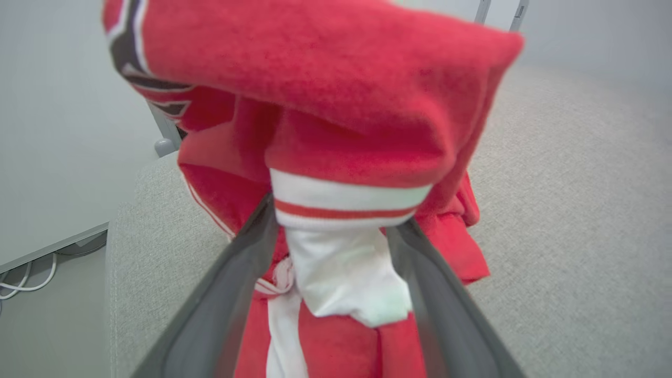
The spot at pixel (136,350) is how far from the camera? 176 mm
Between the spot at pixel (96,174) and the spot at pixel (120,226), what's closest to the camera? the spot at pixel (120,226)
Let me know the depth of the spot at pixel (592,44). 702 mm
Does the spot at pixel (297,210) or the spot at pixel (89,343) sit farther from the camera? the spot at pixel (89,343)
At what distance from the camera does the spot at pixel (521,181) appear? 278 mm
How far would I have to move to get from the spot at pixel (592,44) to the spot at pixel (120,226) in a straight line? 1177 mm
